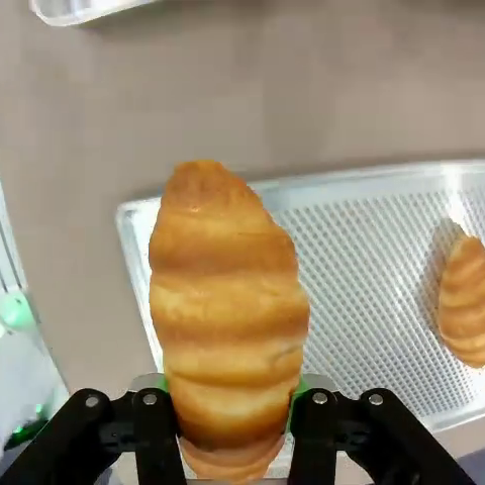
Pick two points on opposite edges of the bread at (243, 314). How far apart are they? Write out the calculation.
Real size ≈ 4.5 cm
Edge pixels: (158, 334), (306, 301)
Size in pixels = √((306 − 158)² + (334 − 301)²) = 152 px
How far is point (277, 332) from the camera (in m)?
0.10
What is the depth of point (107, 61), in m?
0.25
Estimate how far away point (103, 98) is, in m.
0.26
